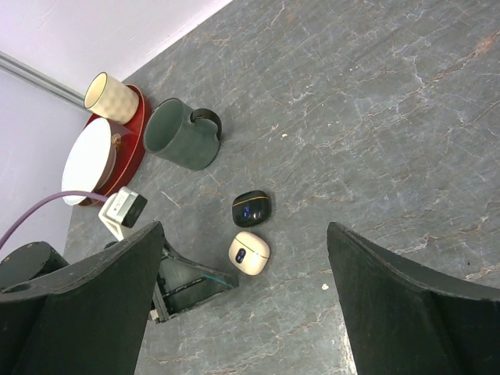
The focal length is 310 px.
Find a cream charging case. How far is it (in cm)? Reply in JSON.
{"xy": [248, 250], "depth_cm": 36.4}
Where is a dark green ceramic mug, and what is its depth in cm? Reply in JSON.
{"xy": [181, 134], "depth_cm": 42.4}
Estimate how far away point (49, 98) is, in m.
0.843
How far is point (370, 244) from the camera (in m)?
0.112
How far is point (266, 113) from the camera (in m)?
0.450
